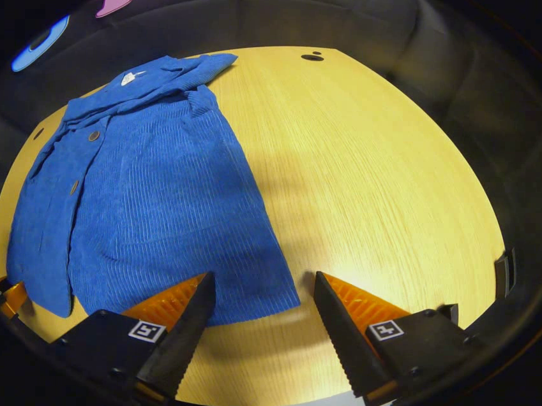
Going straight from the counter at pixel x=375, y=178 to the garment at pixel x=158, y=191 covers 20.8 cm.
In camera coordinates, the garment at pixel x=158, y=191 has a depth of 16.5 cm.
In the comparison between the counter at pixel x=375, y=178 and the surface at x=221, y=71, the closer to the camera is the counter at pixel x=375, y=178.
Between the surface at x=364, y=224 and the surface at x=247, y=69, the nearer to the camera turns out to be the surface at x=364, y=224.
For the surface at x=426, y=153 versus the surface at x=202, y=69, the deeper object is the surface at x=202, y=69.
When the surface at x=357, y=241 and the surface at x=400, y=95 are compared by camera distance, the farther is the surface at x=400, y=95.
